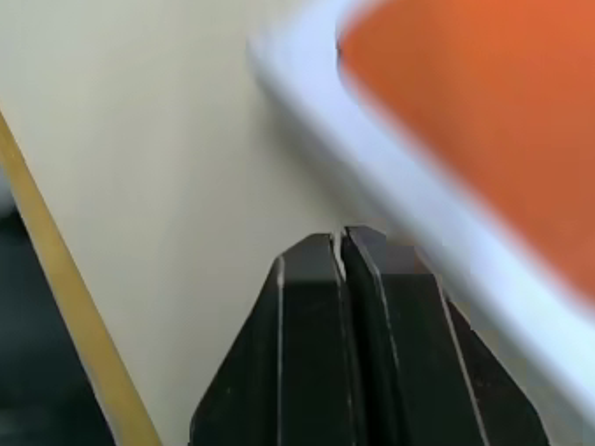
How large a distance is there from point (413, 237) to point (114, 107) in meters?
0.075

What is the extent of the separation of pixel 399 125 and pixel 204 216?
0.137ft

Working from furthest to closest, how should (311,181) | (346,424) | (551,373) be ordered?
1. (311,181)
2. (551,373)
3. (346,424)

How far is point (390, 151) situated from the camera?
10.7 centimetres

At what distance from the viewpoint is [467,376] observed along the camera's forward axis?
65mm

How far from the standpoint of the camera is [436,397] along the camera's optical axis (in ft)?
0.205

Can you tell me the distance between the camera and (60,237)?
0.139 metres

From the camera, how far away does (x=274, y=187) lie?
125 mm

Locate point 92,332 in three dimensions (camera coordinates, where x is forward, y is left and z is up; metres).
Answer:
(0.130, 0.038, -0.020)

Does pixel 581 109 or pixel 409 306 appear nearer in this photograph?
pixel 409 306

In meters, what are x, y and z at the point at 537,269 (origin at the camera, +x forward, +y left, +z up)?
(0.093, -0.032, -0.006)

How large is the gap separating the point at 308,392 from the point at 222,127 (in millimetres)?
80

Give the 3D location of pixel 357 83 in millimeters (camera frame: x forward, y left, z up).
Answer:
(114, -10, 23)

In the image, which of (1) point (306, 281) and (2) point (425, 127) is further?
(2) point (425, 127)

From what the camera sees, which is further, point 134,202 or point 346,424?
point 134,202

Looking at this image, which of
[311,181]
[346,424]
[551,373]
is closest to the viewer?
[346,424]

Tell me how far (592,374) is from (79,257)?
9.4cm

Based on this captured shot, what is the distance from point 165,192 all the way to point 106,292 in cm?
2.2

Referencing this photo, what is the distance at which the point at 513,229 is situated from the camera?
0.316ft

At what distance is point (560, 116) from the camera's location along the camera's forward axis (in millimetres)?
100

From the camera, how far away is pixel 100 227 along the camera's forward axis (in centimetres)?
13.6

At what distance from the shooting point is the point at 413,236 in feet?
0.336
